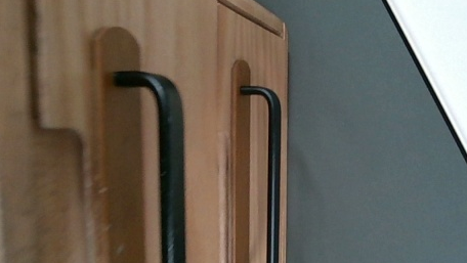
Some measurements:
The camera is 42.7 cm above the work surface.
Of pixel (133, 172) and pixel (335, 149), pixel (133, 172) is higher.
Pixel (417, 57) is 0.0 cm above the work surface.
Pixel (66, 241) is 31.0 cm above the work surface.
